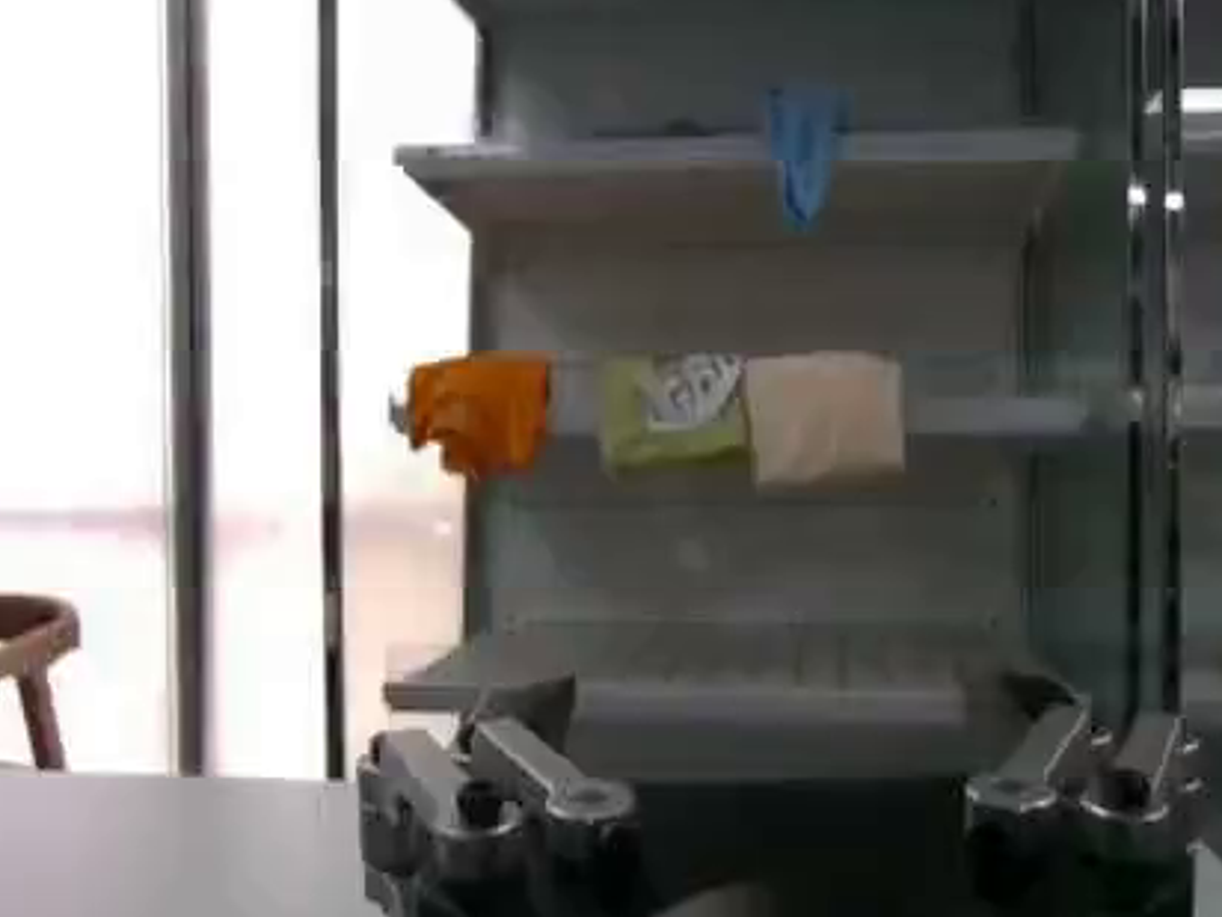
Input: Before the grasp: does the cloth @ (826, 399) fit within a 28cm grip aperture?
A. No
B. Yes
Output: B.
